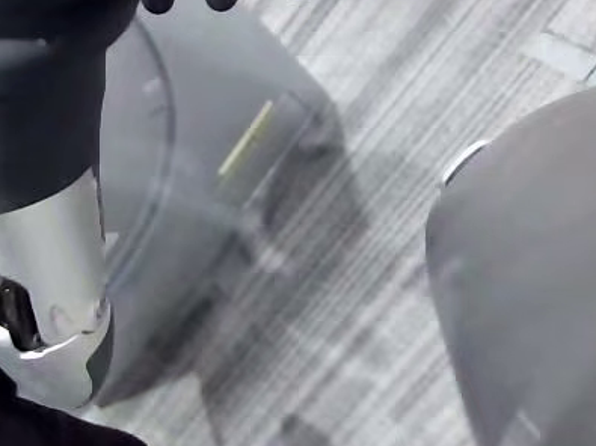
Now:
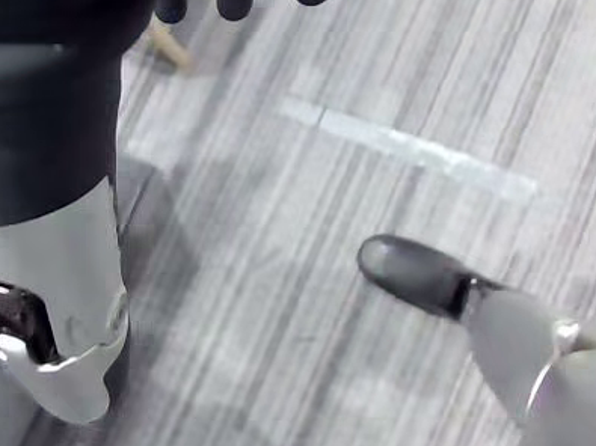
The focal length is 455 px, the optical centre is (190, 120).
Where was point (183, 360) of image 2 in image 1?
[333, 324]
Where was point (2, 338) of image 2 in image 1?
on the gripper
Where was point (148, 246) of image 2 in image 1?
[304, 187]
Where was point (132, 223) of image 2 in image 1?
[287, 157]
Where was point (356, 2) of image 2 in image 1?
out of view
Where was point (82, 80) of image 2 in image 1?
on the gripper
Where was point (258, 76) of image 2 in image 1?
[503, 0]
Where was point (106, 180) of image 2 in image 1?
on the gripper
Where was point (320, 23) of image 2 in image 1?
out of view
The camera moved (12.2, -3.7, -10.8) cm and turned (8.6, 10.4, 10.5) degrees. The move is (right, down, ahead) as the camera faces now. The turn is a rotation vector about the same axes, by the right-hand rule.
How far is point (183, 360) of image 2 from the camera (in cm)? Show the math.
Match in image 1: (333, 324)
Lens distortion: small
With the camera's turn undone = (333, 324) rotated by (-8.6, -10.4, -10.5) degrees = (295, 376)
Disparity in x = 295 - 183 = 112 px
Pixels from centre = 295 - 190 = 105 px
Depth = (focal length * move right - pixels from centre * move ahead) / disparity = (455 * 12.2 - 105 * (-10.8)) / 112 = (5551 - (-1134)) / 112 = 6685 / 112 = 59.7 cm
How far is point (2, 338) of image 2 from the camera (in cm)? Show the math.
Match in image 1: it moves with the camera, so can't triangulate
Estimated depth: about 7.4 cm
